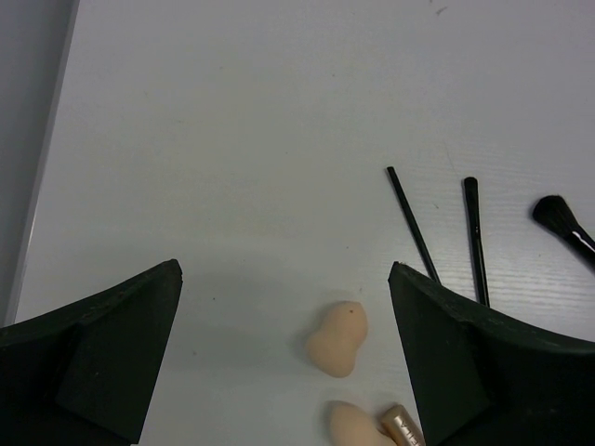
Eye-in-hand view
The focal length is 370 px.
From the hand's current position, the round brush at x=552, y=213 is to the right.
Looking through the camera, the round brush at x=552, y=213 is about 11.1 inches away.
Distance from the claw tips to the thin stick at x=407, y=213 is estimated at 7.1 inches.
